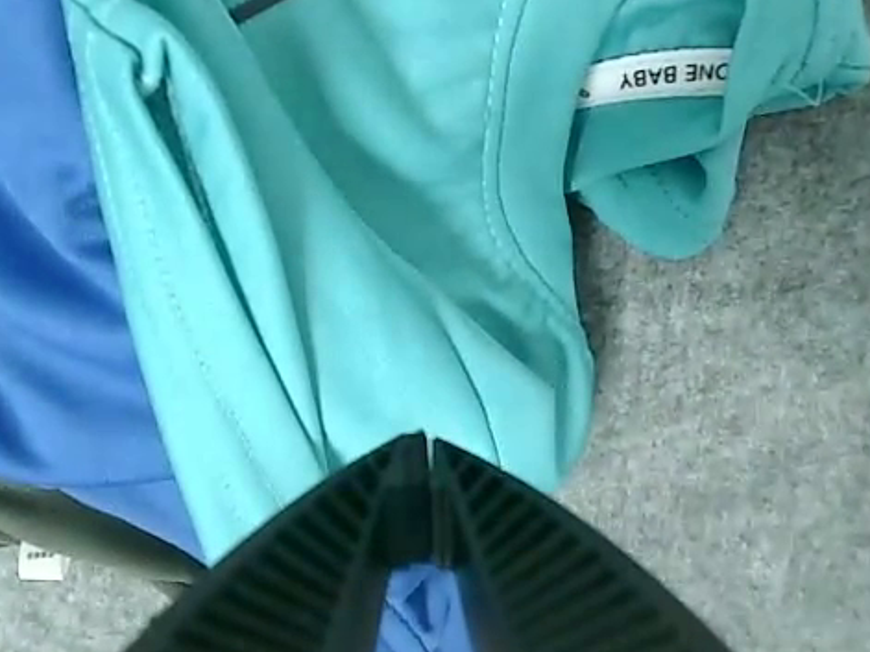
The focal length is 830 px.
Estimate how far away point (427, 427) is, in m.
0.172
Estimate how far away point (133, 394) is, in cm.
16.6
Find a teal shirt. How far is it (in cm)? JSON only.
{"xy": [355, 84], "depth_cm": 15.1}
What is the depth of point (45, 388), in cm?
16.9
